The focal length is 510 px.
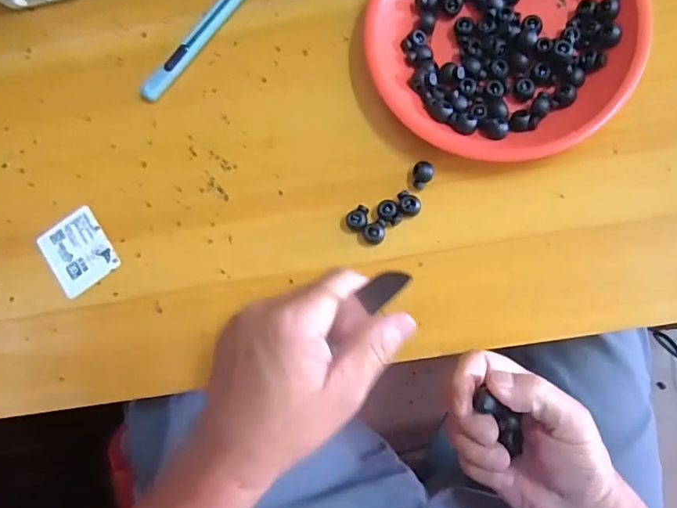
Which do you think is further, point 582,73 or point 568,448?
point 582,73

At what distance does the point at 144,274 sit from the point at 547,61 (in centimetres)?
34.3

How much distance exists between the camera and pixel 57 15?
0.49 metres

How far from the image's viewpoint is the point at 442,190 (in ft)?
1.22

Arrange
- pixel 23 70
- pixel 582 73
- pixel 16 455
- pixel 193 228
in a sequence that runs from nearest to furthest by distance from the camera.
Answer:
pixel 582 73 → pixel 193 228 → pixel 23 70 → pixel 16 455

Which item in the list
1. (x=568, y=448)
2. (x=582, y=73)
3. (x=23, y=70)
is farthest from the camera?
(x=23, y=70)

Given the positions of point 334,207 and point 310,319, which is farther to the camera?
point 334,207

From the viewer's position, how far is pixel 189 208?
0.42 m

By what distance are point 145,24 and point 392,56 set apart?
0.712ft

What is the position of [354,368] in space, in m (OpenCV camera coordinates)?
(0.010, 0.064, 0.286)

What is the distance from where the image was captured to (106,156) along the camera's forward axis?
44.7 cm

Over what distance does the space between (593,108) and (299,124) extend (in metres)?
0.22

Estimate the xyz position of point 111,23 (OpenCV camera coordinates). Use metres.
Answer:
(-0.183, -0.191, 0.474)

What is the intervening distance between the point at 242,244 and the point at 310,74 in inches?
5.67

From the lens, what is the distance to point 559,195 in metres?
0.35

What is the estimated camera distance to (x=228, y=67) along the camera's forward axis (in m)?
0.44

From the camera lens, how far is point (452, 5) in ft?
1.26

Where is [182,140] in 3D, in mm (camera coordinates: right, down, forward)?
(-118, -89, 435)

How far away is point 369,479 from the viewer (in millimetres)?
460

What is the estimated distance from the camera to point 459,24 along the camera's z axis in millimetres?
381

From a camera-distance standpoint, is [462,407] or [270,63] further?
[270,63]

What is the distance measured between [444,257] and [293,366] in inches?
5.80

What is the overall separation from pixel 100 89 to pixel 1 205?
12.2 centimetres
